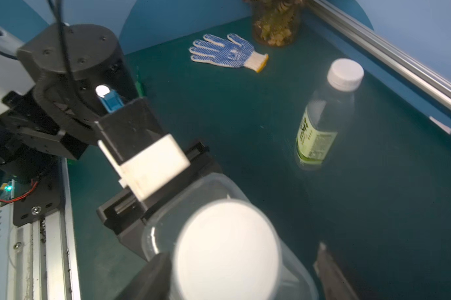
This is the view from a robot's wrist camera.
To touch the slim bottle near (329, 110), would the camera have to travel farther than the blue-dotted work glove near (233, 53) is from it?
no
Which way in the image should the blue-dotted work glove near (233, 53) be dragged so it ends up nearer the white cap near (345, 76), right or left?
right
From the viewpoint of someone facing the lens, which side is the blue-dotted work glove near (233, 53) on when compared to the white cap near (345, 76), left or right?
right
If both were the same real size, which would look smaller in the photo: the slim bottle near (329, 110) or the blue-dotted work glove near (233, 53)?
the blue-dotted work glove
Using top-left origin pixel coordinates, which of the blue-dotted work glove near (233, 53) or the slim bottle near (329, 110) has the minimum vertical coordinate?
the blue-dotted work glove
